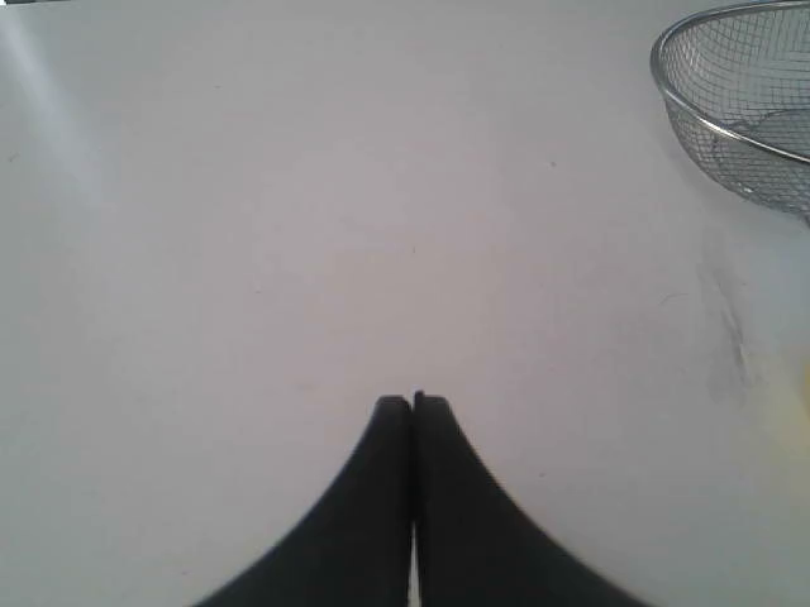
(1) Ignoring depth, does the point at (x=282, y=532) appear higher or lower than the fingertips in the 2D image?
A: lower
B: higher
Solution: A
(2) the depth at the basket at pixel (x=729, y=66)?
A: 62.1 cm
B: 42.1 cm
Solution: B
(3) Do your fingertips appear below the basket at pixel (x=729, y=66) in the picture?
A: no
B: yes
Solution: B
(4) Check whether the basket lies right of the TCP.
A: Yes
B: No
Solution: A
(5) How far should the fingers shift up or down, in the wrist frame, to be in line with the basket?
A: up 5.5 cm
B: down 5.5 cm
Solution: A
